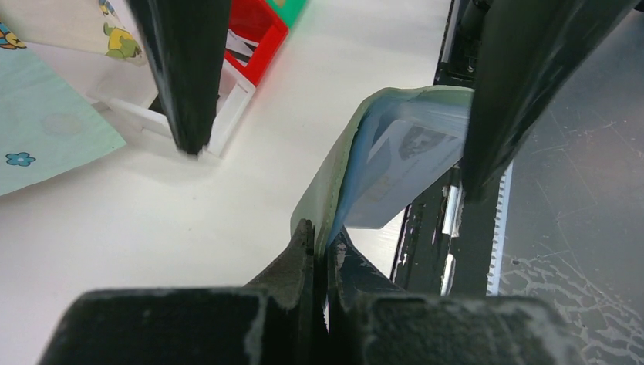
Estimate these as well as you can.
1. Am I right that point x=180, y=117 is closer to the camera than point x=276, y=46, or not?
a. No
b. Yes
b. Yes
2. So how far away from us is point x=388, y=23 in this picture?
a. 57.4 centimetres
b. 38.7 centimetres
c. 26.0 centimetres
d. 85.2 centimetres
a. 57.4 centimetres
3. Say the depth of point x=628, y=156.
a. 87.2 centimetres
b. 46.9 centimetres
b. 46.9 centimetres
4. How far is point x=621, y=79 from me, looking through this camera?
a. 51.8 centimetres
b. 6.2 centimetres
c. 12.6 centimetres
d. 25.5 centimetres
a. 51.8 centimetres
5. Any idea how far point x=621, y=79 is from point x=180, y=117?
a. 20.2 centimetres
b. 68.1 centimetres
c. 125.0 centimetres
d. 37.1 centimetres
b. 68.1 centimetres
